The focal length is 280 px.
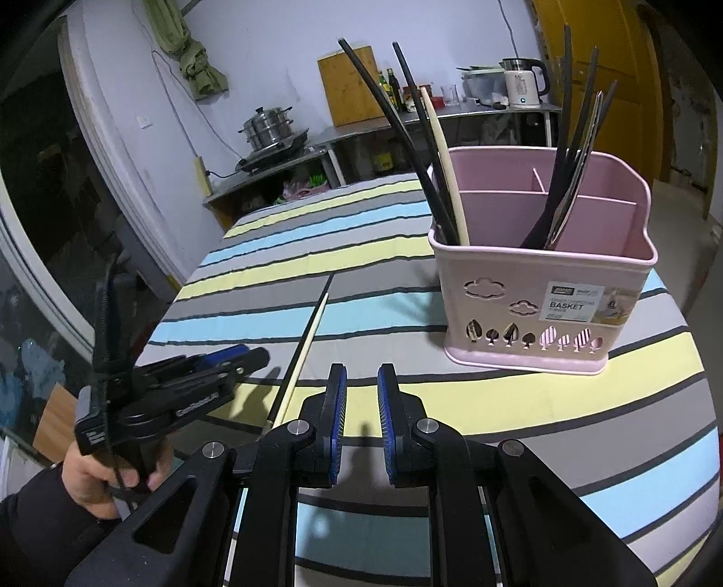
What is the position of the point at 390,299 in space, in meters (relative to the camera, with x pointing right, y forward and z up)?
(0.032, 0.284, 0.003)

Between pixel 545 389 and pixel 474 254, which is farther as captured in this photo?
pixel 545 389

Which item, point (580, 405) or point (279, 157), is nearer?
point (580, 405)

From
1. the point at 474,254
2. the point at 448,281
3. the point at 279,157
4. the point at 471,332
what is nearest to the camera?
the point at 474,254

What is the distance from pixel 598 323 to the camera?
13.0 centimetres

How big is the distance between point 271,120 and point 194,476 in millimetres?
1474

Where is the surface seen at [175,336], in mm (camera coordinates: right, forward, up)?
(-293, 372, -53)

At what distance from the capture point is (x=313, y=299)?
1.071 ft

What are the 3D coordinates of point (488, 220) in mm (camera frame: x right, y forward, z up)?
(84, 163, 54)

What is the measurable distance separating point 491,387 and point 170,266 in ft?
4.950

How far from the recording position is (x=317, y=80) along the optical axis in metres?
1.178

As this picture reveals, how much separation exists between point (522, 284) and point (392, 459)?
12.0 cm

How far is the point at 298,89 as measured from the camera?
1.221m

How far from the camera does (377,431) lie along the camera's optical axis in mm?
190

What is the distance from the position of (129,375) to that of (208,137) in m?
1.684

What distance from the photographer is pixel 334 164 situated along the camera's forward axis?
1.133 meters

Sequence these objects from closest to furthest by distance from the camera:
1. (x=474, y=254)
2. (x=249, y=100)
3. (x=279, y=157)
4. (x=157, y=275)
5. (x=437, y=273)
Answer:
1. (x=474, y=254)
2. (x=437, y=273)
3. (x=279, y=157)
4. (x=249, y=100)
5. (x=157, y=275)

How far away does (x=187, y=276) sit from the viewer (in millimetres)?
1256

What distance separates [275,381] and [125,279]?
0.561 feet

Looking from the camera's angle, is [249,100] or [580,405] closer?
[580,405]

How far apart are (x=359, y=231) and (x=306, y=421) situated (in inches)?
13.78

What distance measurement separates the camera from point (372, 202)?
467mm

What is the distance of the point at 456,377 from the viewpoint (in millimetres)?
202
